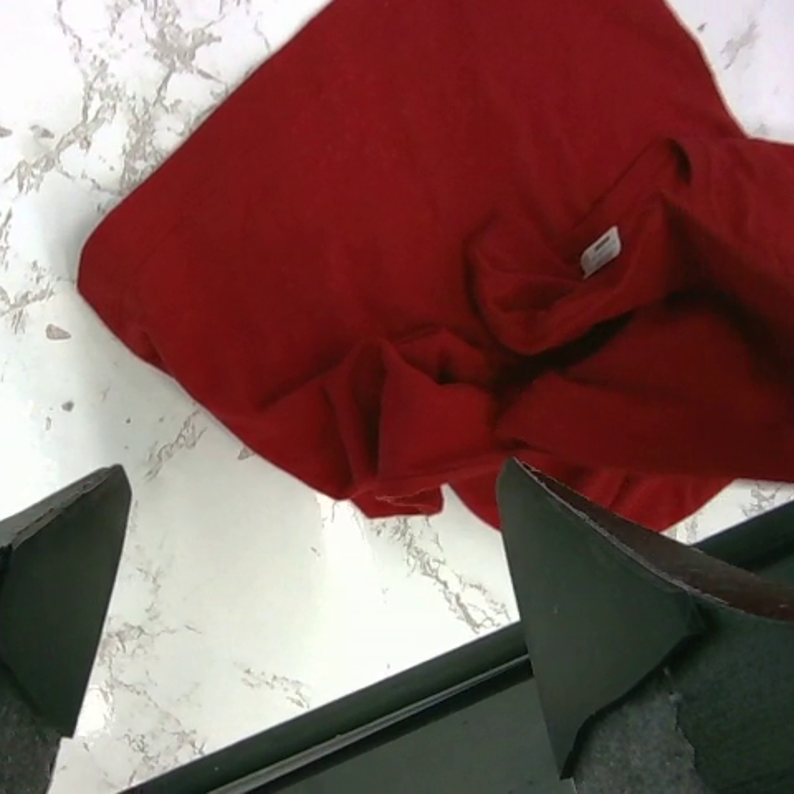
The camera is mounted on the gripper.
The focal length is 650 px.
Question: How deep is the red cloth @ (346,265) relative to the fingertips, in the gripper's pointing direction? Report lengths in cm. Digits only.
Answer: 17.9

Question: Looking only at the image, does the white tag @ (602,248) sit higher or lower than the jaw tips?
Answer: higher

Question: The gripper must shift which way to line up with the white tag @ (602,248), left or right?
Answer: right

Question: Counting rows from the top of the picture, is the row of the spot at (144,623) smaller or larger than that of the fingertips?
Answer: larger

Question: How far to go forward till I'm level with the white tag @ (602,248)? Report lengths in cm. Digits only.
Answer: 21.1

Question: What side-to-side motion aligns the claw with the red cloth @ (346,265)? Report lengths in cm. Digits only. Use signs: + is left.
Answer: -1.7

